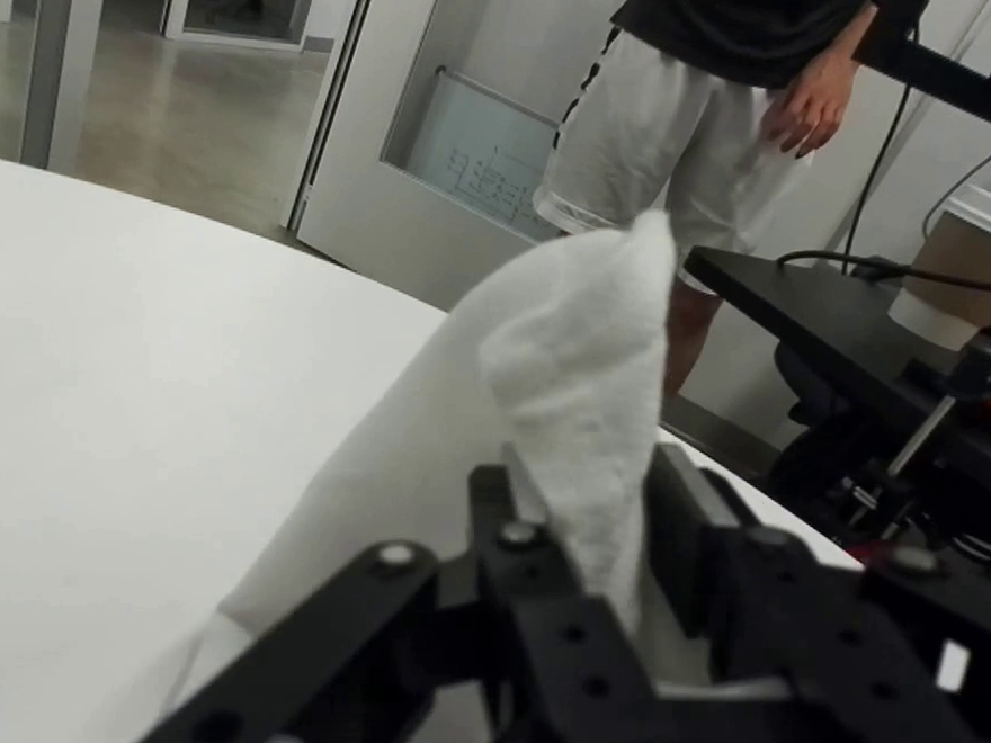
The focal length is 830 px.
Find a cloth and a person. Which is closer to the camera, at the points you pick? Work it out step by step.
Cloth: at (579, 372), depth ≈ 15.8 cm
Person: at (663, 125), depth ≈ 138.2 cm
Compare the depths: 15.8 < 138.2
Answer: cloth
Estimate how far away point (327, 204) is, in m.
2.488
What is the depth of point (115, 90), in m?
3.048
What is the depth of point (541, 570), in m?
0.119
